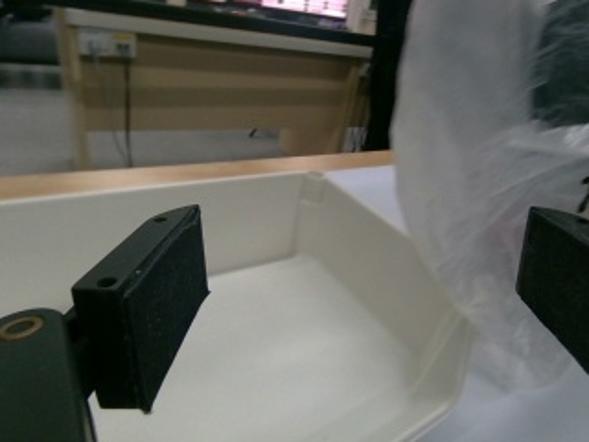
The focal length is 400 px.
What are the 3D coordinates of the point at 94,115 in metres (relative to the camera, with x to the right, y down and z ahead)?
(-0.688, -0.367, 1.429)

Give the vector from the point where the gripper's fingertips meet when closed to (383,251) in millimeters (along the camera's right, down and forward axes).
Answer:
(51, 16, 188)

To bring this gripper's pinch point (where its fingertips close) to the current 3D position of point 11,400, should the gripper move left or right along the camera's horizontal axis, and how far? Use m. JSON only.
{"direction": "left", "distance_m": 0.052}

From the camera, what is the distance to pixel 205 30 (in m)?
1.445

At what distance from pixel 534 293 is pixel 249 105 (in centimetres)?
170.1

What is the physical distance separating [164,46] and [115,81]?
0.209 meters

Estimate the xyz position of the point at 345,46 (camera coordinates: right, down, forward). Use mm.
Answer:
(223, -757, 1724)

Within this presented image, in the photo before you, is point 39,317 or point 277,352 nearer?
point 39,317

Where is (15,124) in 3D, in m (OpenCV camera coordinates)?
(-1.452, -0.506, 2.182)

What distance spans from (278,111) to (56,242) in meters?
1.606

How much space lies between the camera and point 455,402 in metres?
0.227

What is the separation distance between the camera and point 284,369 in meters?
0.265

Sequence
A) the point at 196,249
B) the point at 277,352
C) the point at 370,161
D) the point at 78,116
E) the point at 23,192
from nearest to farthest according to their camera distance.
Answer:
the point at 196,249
the point at 277,352
the point at 23,192
the point at 370,161
the point at 78,116

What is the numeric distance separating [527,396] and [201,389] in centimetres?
22.2

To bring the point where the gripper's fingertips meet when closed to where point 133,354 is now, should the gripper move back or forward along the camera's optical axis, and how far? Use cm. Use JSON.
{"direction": "back", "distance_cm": 4.2}

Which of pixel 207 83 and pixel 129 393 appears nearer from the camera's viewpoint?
pixel 129 393

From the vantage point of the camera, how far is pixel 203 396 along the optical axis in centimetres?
24.1

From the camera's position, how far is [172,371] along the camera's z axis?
254mm

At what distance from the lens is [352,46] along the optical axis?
174.0 cm

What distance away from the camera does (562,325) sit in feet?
0.274

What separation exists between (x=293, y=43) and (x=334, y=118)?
18.35 inches

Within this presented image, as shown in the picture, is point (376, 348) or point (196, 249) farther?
point (376, 348)

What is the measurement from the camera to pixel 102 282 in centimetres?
7.0

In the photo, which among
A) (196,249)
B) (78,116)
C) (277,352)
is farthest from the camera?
(78,116)

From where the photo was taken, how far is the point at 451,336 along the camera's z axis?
0.228 meters

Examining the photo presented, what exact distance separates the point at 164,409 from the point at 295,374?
8.1cm

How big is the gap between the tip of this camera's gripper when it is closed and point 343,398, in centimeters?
17.5
